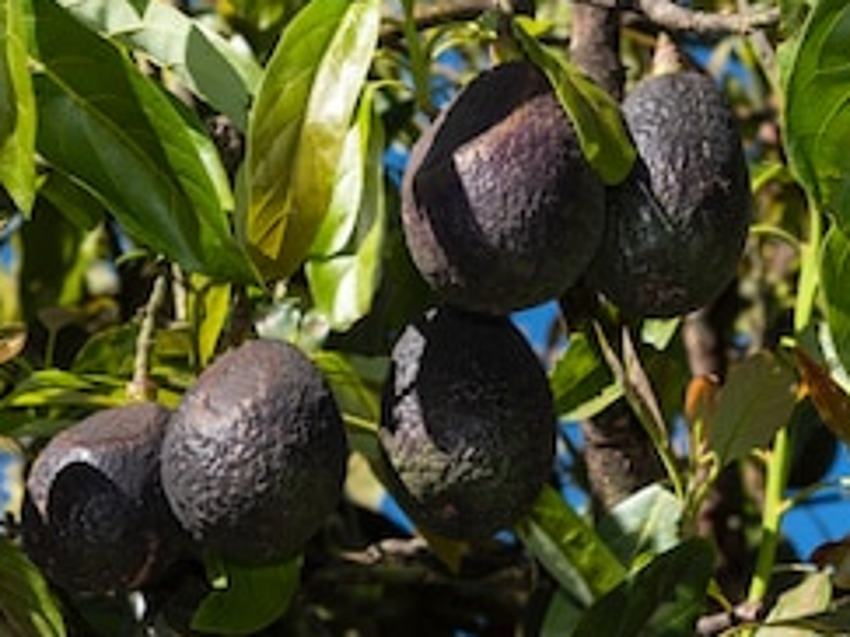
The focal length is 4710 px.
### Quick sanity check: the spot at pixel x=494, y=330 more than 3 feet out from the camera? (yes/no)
yes

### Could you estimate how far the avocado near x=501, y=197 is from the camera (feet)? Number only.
5.6

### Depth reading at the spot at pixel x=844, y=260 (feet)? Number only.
5.5

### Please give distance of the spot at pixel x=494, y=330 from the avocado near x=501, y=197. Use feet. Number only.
0.3

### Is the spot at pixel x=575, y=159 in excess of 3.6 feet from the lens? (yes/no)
yes

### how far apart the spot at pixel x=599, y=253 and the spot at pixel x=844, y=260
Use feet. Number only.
0.5

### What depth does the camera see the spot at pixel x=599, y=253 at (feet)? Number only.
5.8

